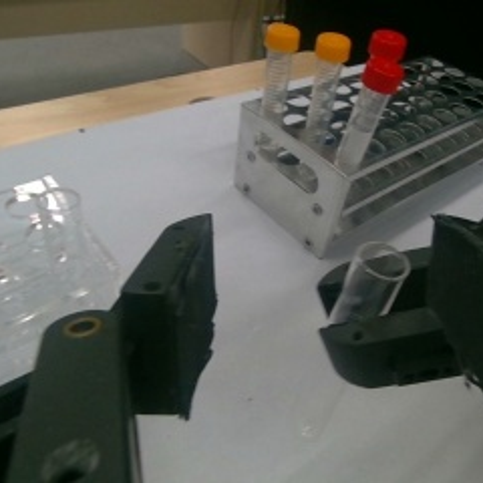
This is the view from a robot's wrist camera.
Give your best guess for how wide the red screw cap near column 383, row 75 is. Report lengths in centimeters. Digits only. 2.0
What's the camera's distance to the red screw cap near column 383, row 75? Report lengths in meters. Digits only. 0.229
